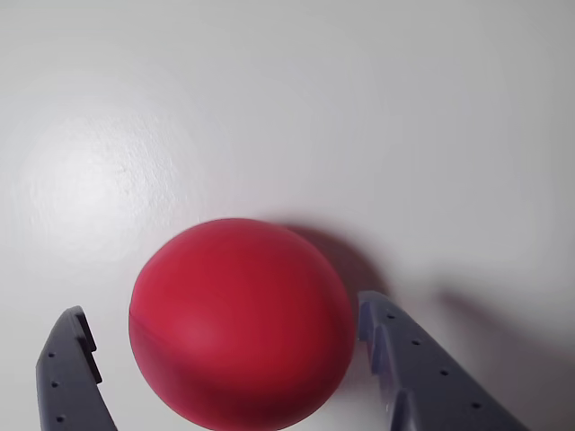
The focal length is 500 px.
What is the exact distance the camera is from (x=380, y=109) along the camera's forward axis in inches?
6.74

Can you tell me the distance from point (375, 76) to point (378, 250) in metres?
0.062

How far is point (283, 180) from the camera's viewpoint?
169 mm

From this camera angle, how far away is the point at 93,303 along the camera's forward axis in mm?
165

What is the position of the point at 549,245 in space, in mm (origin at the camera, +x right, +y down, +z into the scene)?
(87, 13, 171)

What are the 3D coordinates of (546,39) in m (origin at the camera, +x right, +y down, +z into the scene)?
(0.093, -0.072, 0.174)

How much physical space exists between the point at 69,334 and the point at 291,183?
92mm

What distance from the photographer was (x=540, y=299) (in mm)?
170

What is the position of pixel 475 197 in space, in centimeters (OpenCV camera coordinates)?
(5.5, -0.6, 17.1)

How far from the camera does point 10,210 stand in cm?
16.4

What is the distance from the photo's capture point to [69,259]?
165mm

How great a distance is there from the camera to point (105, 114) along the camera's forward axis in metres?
0.167

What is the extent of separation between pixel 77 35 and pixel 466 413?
19.1 cm

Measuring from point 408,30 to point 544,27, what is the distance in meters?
0.062

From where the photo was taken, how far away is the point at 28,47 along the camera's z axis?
6.58 inches

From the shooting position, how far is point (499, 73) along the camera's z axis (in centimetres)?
17.3

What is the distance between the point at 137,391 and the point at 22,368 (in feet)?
0.191
